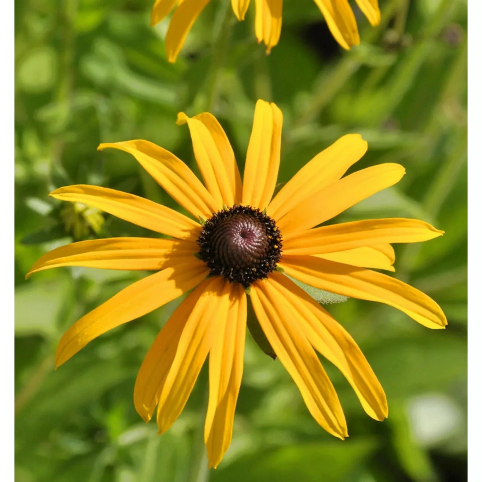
<question>Looking at this photo, what's the depth of the dark purple disc florets?
(A) 4.5 in
(B) 10.3 in
(C) 6.8 in</question>
<answer>C</answer>
<question>Is the gap between the camera and the black-eyed susan flower at pixel (246, 268) smaller than 3.9 in?
(A) No
(B) Yes</question>
<answer>A</answer>
<question>i need the depth for the elongated yellow petal at pixel (224, 376)
(A) 6.6 in
(B) 4.7 in
(C) 9.4 in
(D) 13.2 in</question>
<answer>A</answer>
<question>Checking: how far is the point at (230, 218) from my camera right now?
(A) 7.0 in
(B) 13.0 in
(C) 24.3 in</question>
<answer>A</answer>
<question>Compute the depth of the point at (349, 140) in camera coordinates.
(A) 7.4 in
(B) 11.0 in</question>
<answer>A</answer>
